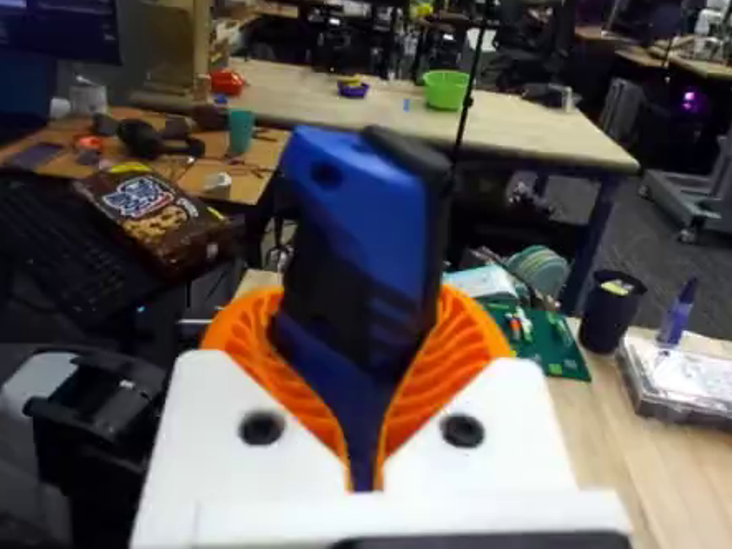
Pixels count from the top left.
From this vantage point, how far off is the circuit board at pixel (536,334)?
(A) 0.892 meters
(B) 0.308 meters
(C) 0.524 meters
(A)
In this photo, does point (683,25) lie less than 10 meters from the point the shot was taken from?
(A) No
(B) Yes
(B)
